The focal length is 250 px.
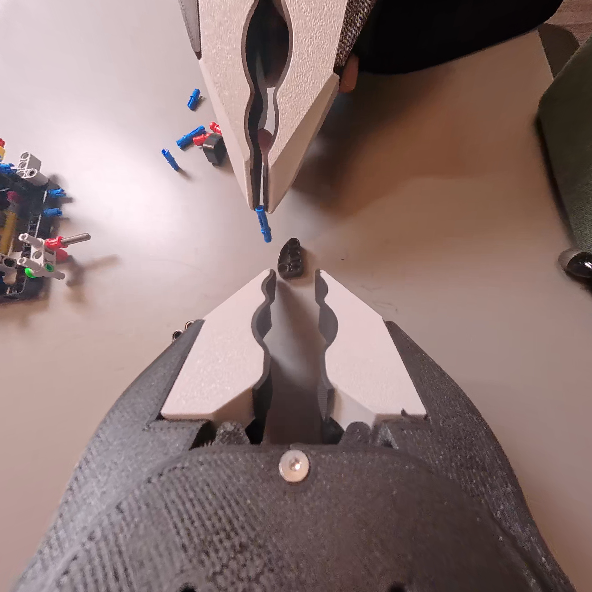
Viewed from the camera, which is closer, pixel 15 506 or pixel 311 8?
pixel 311 8

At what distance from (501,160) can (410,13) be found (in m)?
0.13

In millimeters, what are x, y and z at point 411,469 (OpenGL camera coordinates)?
(23, -35, -50)

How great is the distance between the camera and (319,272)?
0.13 m

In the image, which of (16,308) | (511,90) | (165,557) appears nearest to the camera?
(165,557)

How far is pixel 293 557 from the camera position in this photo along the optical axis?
0.04 meters

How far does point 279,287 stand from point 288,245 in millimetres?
27

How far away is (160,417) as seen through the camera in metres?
0.06

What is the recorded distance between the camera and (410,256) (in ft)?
0.52

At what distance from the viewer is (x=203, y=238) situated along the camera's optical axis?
0.552 feet

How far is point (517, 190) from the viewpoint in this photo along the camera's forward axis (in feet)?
0.54

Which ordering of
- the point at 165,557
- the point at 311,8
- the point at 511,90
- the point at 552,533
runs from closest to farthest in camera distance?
1. the point at 165,557
2. the point at 311,8
3. the point at 552,533
4. the point at 511,90

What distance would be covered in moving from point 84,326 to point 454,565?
0.654ft

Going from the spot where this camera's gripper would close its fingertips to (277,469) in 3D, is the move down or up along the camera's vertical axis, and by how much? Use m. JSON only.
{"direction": "down", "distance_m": 0.049}

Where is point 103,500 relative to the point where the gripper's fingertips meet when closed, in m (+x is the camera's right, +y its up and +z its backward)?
(-0.037, -0.054, 0.104)

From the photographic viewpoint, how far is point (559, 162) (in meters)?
0.15

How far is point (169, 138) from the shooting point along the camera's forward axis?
7.50 inches

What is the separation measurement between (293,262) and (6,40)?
13.69 inches

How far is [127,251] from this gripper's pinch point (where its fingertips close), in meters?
0.12

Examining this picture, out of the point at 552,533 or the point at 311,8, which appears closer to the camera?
the point at 311,8

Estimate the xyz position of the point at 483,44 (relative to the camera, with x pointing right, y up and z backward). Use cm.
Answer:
(14.5, 19.4, -19.2)

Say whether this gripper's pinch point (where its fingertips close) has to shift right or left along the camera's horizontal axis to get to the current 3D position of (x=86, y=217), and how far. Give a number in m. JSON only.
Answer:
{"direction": "left", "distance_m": 0.149}

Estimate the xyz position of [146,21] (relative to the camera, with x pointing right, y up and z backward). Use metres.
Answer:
(-0.135, 0.248, -0.225)

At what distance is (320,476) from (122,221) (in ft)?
0.65

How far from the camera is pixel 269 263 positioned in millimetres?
161

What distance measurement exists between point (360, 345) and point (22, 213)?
248mm

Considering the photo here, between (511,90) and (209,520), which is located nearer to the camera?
(209,520)
